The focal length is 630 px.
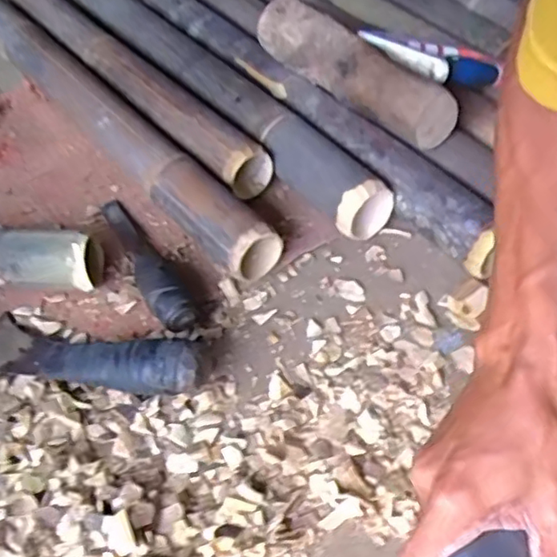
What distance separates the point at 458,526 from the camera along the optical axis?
291mm

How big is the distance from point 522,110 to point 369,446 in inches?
10.45

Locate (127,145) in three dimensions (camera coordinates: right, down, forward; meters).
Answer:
(-0.159, -0.139, 0.661)

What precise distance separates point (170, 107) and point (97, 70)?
0.582 feet

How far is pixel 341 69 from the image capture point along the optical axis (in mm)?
636

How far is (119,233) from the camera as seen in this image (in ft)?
2.061

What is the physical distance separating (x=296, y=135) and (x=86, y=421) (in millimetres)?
340

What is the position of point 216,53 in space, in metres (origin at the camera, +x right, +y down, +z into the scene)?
(-0.077, -0.279, 0.785)

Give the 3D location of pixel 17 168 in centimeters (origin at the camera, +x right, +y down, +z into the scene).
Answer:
(-30.0, -12.6, 72.4)

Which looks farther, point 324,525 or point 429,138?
point 429,138

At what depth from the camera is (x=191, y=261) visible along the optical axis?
1.998 ft

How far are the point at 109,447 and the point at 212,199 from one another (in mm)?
236

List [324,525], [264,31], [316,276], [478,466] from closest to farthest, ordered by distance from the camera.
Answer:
[478,466] < [324,525] < [316,276] < [264,31]

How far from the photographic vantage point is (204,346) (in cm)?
55.0

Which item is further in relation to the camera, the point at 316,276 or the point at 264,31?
the point at 264,31

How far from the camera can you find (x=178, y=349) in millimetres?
488

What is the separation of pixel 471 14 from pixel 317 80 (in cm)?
25.5

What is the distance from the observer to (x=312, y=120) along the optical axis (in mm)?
679

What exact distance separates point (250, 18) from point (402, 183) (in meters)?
0.421

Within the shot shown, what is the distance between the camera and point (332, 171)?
606 millimetres

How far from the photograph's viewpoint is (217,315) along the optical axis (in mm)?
566

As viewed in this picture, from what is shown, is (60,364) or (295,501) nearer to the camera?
(295,501)

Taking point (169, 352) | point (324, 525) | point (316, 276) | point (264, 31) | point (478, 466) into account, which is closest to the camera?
point (478, 466)
